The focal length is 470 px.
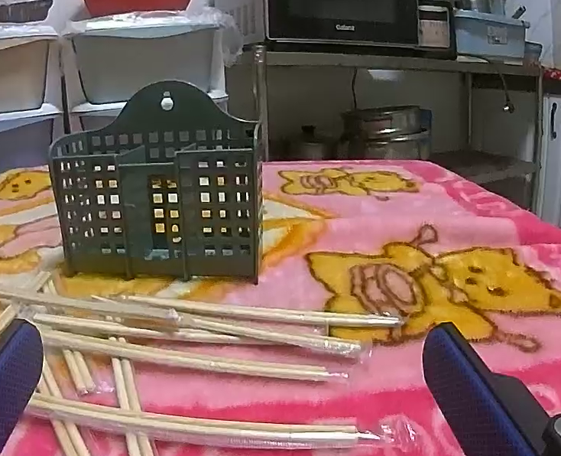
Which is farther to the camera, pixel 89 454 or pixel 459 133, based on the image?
pixel 459 133

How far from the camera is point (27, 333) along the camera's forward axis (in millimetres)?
98

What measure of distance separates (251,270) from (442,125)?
1636 mm

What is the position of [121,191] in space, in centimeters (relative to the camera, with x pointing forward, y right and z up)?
(35.9, -12.6, 2.8)

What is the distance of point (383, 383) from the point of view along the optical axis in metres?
0.25

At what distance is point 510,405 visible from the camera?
3.07 inches

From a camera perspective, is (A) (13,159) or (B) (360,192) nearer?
(B) (360,192)

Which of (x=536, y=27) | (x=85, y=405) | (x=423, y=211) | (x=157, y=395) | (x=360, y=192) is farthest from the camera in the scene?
(x=536, y=27)

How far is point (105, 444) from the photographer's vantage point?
0.637ft

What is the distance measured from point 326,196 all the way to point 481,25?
1.12m

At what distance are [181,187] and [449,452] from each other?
10.43 inches

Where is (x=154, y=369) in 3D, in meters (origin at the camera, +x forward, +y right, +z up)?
(0.259, -0.072, -0.084)

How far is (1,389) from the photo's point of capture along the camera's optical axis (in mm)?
81

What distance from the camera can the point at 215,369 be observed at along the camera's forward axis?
0.840 feet

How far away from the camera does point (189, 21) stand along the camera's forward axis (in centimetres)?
86.4

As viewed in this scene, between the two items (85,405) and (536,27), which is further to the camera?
(536,27)

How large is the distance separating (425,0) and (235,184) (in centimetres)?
112.6

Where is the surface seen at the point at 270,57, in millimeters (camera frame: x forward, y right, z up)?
(956, -18, 361)

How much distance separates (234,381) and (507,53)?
160.6cm

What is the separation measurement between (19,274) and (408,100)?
157.5cm

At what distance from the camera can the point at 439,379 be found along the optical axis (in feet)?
0.34

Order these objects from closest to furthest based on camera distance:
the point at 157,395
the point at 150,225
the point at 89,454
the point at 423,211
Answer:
the point at 89,454 < the point at 157,395 < the point at 150,225 < the point at 423,211

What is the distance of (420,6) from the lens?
119.1 centimetres
